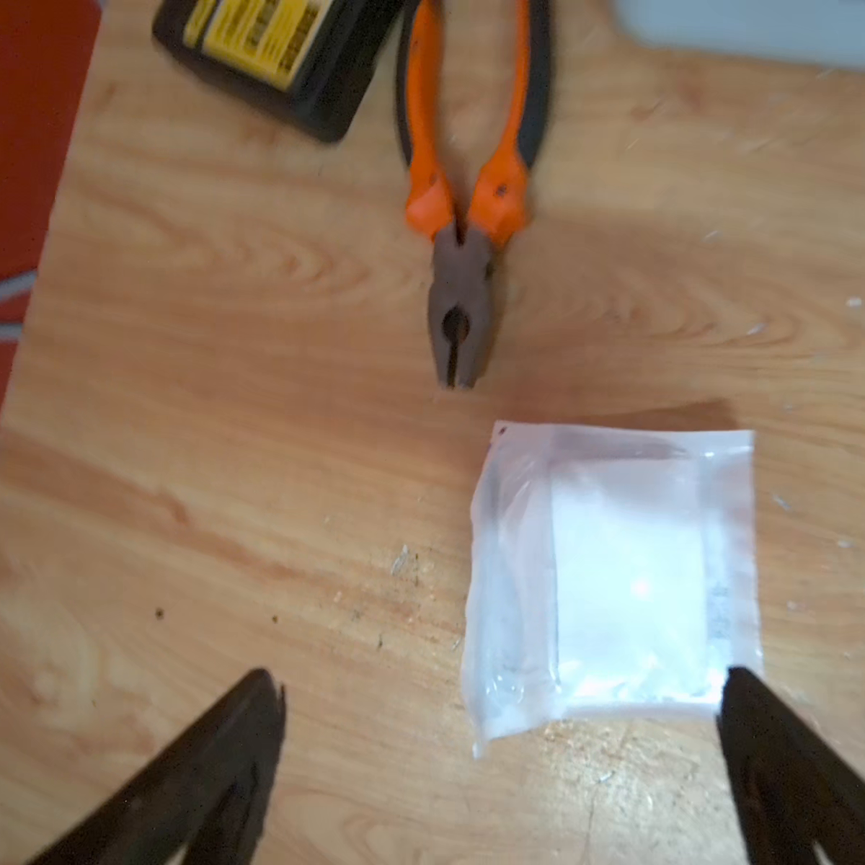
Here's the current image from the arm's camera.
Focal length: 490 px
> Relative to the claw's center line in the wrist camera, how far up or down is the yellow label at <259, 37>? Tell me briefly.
128 mm up in the wrist view.
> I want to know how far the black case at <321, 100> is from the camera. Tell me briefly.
It's about 194 mm away.
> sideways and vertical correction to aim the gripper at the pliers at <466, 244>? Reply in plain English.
13 mm to the left and 60 mm up, then it's aligned.
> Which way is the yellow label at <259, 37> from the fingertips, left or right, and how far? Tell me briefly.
Best guess: 96 mm to the left.
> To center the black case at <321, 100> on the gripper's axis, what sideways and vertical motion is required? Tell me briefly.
It's 71 mm to the left and 107 mm up.
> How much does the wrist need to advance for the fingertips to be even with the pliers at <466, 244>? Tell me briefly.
The pliers at <466, 244> are 128 mm ahead.
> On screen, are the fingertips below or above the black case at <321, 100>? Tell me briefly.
The fingertips appear below the black case at <321, 100> in the image.
